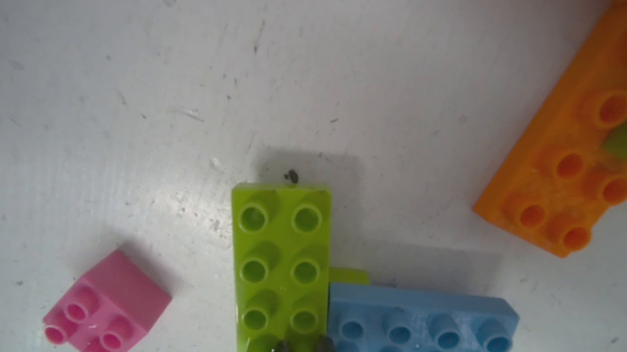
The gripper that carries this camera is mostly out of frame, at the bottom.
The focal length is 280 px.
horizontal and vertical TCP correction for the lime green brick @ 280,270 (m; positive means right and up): (-0.003, +0.029)
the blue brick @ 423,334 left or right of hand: right
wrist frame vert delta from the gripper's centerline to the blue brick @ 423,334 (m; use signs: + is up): +0.005
